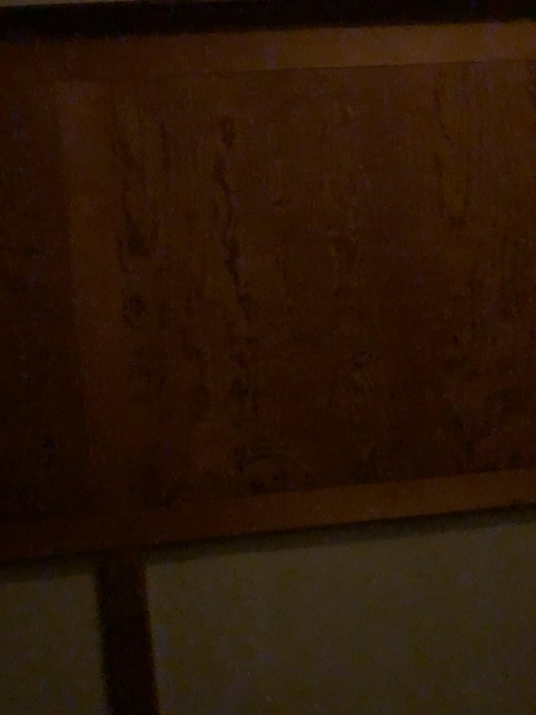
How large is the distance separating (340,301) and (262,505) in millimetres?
581

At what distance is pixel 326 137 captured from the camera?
1585 mm

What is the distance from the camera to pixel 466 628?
169 cm

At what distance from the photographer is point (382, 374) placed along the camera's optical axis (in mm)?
1618

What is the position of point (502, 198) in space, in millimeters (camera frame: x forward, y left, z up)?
(1641, -645, 414)

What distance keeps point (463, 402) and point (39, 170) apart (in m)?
1.27

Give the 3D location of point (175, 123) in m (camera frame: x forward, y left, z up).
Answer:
(1.54, 0.23, 0.58)

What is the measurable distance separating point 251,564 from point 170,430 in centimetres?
43

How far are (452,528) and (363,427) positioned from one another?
40 centimetres

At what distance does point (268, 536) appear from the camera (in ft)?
5.31

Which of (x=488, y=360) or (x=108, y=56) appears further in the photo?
(x=488, y=360)

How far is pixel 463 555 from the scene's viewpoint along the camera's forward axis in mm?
1685

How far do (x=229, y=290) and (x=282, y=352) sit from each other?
0.21 metres

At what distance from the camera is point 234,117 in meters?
1.56

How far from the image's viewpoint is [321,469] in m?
1.61

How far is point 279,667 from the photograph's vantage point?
1.64 meters

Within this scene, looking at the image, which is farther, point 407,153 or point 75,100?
point 407,153

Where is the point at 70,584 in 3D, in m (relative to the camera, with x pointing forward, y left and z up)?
(1.57, 0.52, -0.61)

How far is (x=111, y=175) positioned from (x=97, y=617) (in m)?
1.14

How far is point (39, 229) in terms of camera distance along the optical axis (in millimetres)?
1503
